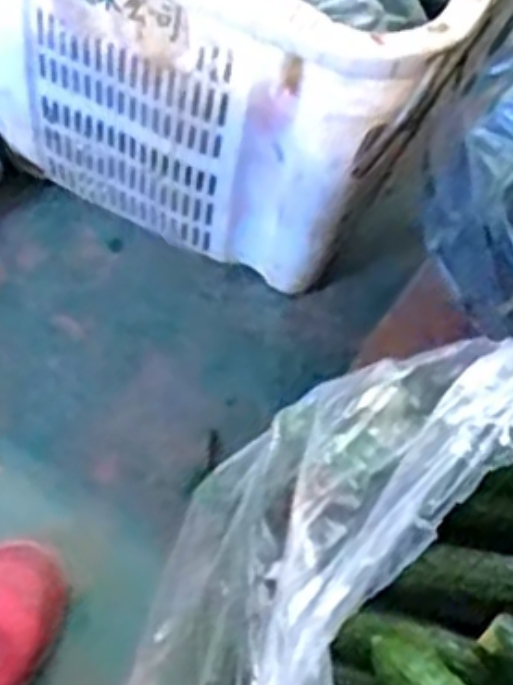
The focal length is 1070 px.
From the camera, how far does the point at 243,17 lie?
690 mm

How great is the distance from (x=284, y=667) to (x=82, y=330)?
0.475m

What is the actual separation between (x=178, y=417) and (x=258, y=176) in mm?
215

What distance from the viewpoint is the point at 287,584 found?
1.846ft

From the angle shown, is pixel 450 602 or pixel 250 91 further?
pixel 250 91

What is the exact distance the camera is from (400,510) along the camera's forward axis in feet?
1.774

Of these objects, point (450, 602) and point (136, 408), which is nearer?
point (450, 602)

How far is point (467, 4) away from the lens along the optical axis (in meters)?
0.702

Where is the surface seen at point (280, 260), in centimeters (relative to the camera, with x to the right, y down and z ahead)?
(2.0, -7.1, 91.7)

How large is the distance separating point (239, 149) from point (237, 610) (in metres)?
0.374

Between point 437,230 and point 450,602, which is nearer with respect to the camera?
point 450,602

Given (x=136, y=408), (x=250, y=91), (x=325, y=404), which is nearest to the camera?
(x=325, y=404)

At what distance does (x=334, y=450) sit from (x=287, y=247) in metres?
0.346

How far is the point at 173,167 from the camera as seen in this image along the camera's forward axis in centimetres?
89.9

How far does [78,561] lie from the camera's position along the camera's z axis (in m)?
0.824

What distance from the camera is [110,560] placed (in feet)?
2.701

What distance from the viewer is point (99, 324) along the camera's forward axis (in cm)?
95.9

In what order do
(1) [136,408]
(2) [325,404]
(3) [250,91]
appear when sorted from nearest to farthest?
(2) [325,404] → (3) [250,91] → (1) [136,408]

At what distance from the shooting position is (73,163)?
96.8 cm

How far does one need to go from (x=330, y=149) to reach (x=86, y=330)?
0.984 feet

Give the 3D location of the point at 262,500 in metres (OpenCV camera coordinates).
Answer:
(0.002, 0.087, 0.616)

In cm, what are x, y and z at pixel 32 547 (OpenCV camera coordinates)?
(-16.8, 15.1, 80.8)

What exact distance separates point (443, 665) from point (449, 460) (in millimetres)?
136
